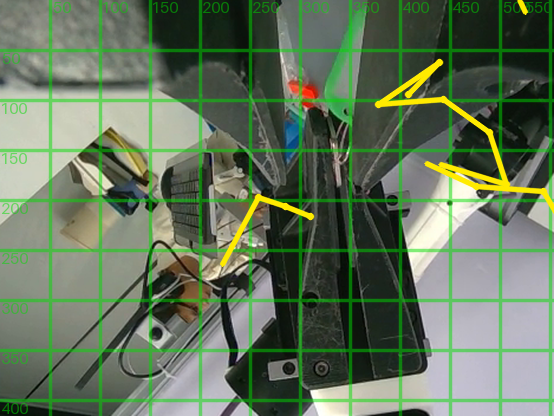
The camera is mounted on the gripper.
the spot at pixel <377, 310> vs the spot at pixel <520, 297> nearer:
the spot at pixel <377, 310>
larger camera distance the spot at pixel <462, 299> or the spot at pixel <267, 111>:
the spot at pixel <462, 299>
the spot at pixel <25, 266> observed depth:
2983 mm
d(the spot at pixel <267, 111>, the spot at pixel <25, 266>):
3319 mm
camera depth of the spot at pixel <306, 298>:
205 mm
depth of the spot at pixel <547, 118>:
554 mm
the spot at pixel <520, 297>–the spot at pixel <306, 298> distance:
695 mm
